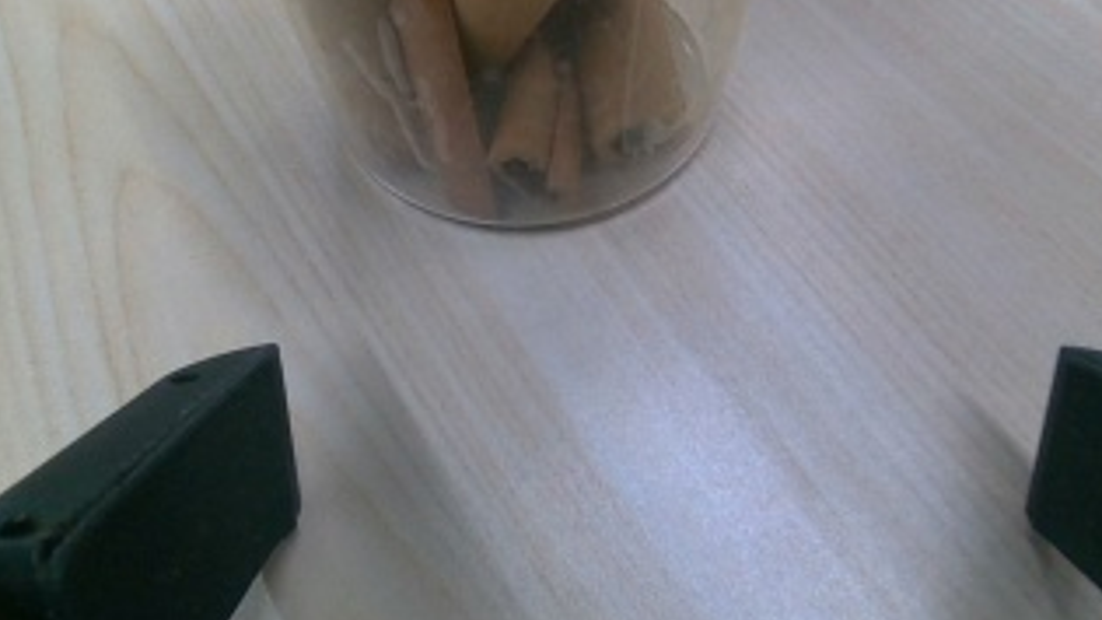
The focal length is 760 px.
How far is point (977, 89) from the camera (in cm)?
12.8
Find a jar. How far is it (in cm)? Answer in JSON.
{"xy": [526, 26], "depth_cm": 9.0}
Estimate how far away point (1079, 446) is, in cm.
7.8
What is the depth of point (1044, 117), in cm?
12.6
